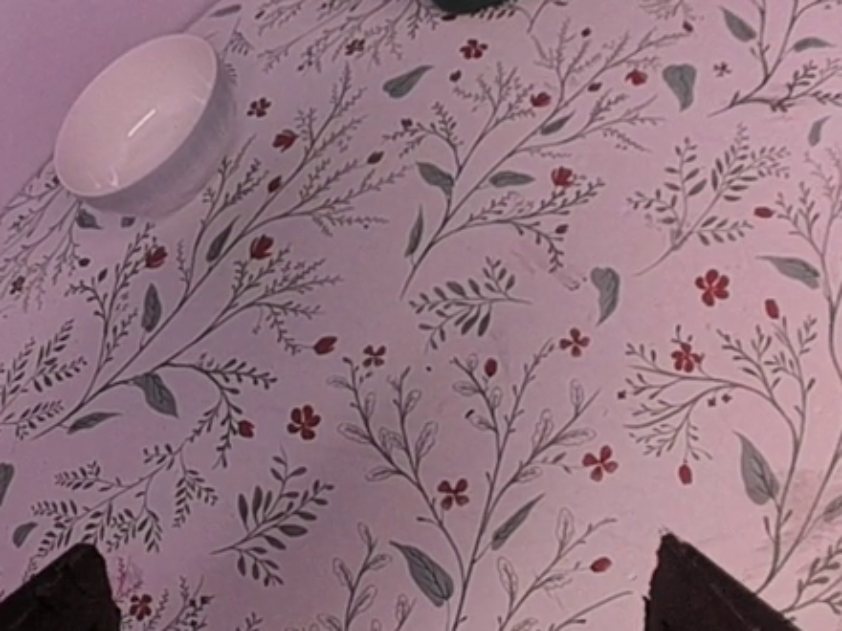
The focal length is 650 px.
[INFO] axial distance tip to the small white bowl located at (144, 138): 327 millimeters.
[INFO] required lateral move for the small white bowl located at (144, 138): Left.
